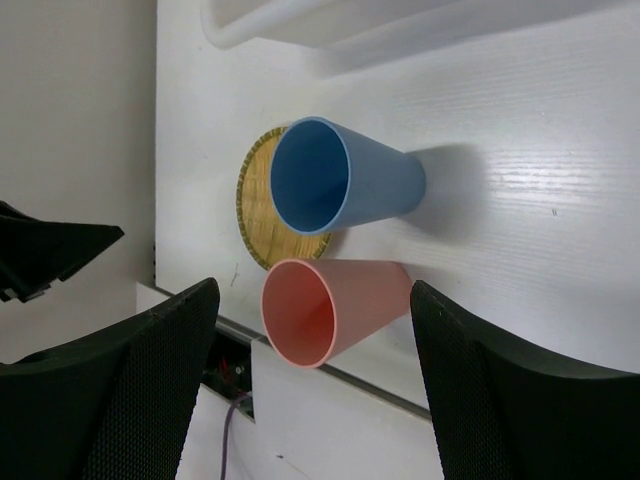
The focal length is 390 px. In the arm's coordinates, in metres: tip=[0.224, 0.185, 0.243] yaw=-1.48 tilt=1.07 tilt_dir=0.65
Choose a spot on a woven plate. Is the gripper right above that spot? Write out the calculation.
Woven plate: at (270, 242)
Where the gripper would land: (521, 253)
Error right in the image: about -0.297 m
Error up in the image: about -0.001 m
Image right, in the arm's axes = (cos(yaw), sin(yaw)) = (cos(-1.48), sin(-1.48)) = (0.091, -0.996)
Image up, in the arm's axes = (-sin(yaw), cos(yaw)) = (0.996, 0.091)
Move = error right * image right + error up * image up = -0.297 * (0.091, -0.996) + (-0.001) * (0.996, 0.091) = (-0.028, 0.296) m
New position = tip + move = (0.224, 0.185) + (-0.028, 0.296) = (0.196, 0.481) m
Distance to move = sqrt((-0.028)^2 + 0.296^2) = 0.297 m
Lined up (within 0.02 m)? 0.297 >= 0.02, so no
